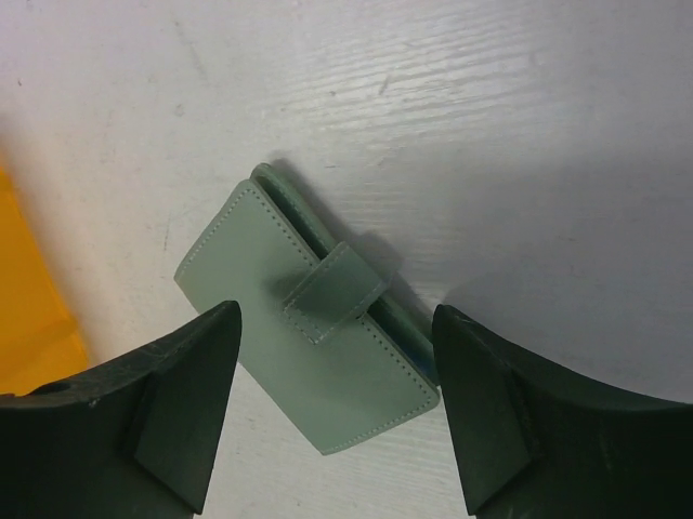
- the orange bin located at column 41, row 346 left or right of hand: left
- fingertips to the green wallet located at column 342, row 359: 2.2 cm
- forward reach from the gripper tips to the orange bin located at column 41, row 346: 3.5 cm
